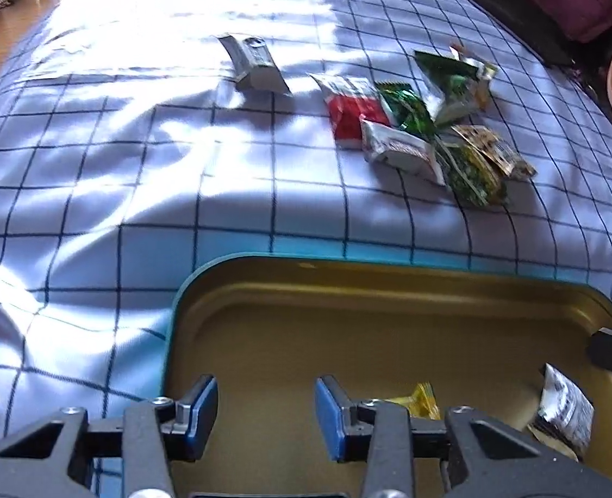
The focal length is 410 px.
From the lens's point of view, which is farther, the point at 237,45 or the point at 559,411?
the point at 237,45

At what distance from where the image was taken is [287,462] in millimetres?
173

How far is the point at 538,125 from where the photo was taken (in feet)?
1.111

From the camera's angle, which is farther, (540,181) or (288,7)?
(288,7)

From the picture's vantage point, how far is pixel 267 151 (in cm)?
25.2

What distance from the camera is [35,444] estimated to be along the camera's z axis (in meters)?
0.068

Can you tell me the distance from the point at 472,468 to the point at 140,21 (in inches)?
16.32

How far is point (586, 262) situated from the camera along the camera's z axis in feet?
0.874

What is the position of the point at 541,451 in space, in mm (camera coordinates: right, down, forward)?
(51, 41, 68)

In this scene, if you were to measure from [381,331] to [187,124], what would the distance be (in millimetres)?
181

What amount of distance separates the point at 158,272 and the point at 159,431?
13.6 centimetres

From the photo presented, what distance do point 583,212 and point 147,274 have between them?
0.338 metres

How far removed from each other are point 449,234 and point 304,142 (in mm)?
110

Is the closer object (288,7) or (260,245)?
(260,245)

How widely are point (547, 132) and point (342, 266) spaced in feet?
0.913

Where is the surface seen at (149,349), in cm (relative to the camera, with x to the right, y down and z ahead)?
(-7.2, 4.6, 17.3)

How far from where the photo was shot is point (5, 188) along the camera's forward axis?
21.1cm

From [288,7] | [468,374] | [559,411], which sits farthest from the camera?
[288,7]

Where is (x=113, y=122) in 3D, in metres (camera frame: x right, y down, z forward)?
(-0.132, -0.091, 0.251)

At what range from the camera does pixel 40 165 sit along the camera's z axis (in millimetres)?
225

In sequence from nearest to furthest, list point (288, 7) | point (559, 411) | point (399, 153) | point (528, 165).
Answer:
1. point (559, 411)
2. point (399, 153)
3. point (528, 165)
4. point (288, 7)

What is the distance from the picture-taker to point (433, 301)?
23.5 centimetres

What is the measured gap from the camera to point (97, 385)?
14.9 centimetres
